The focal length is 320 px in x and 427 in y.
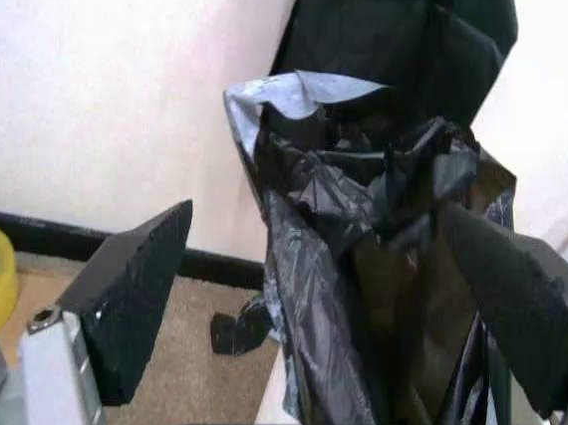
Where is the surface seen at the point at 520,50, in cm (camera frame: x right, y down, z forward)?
(35.0, -18.0, 46.7)

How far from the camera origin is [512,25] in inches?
15.29

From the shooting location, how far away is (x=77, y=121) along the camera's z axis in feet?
1.389

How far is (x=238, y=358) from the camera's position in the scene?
0.535 m

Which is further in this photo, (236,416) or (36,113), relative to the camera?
(236,416)

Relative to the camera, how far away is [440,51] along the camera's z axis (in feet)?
1.336

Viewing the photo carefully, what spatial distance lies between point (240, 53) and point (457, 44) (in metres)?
0.275

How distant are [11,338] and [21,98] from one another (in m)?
0.216

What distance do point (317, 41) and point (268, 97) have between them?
137 millimetres

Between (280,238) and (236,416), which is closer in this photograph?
(280,238)

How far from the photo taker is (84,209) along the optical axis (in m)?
0.489

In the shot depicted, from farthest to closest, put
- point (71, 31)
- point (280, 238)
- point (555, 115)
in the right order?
point (555, 115)
point (71, 31)
point (280, 238)

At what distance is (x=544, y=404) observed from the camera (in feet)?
0.252

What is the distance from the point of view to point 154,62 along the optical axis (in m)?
0.404

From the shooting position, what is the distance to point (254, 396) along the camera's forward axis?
1.669 feet

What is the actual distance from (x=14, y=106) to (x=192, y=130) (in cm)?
21.3

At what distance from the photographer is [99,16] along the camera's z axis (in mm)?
371

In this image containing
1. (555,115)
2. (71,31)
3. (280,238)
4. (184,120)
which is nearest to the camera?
(280,238)

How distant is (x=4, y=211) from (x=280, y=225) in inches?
17.88

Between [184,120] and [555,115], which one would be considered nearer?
[184,120]

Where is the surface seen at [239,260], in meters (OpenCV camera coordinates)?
(-0.080, 0.065, 0.593)

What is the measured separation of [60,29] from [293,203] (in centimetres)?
32.3

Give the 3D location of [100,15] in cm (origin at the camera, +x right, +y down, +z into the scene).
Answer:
(-21.0, -16.9, 37.1)
